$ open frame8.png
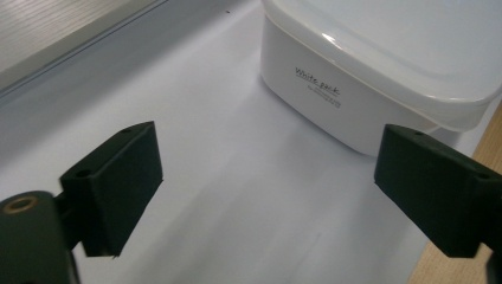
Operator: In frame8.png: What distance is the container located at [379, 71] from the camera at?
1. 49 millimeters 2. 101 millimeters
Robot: 2.
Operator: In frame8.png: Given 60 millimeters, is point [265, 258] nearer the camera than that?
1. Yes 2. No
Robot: 2.
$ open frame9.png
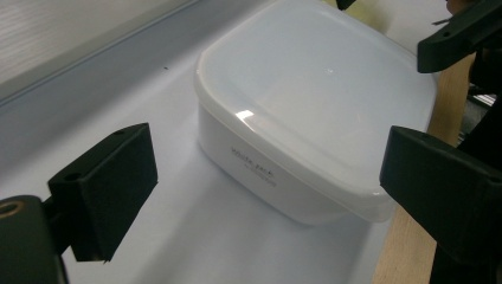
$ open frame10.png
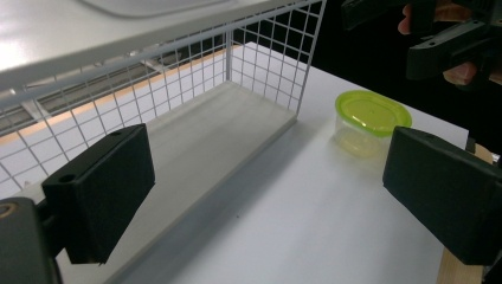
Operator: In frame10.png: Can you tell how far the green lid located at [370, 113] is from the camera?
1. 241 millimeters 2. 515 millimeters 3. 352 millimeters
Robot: 3.
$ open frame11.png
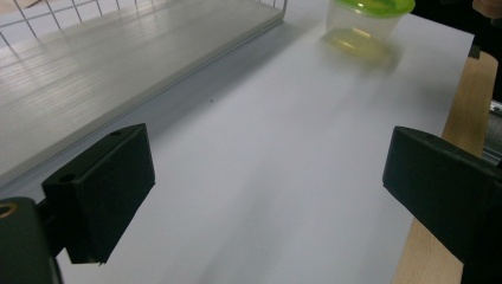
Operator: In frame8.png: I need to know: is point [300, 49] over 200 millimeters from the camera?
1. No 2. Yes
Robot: 1.
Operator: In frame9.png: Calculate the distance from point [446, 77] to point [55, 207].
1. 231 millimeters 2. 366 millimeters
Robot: 2.
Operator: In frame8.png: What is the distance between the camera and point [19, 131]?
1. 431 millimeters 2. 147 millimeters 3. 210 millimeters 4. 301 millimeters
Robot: 2.
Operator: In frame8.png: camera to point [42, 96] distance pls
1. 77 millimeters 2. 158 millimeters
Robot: 2.
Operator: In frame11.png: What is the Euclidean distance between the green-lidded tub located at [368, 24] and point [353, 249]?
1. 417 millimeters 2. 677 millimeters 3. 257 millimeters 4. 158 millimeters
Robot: 3.
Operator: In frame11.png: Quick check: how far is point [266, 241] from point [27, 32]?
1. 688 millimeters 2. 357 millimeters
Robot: 2.
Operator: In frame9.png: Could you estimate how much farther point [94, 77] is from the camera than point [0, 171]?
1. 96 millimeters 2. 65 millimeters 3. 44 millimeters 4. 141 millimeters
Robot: 3.
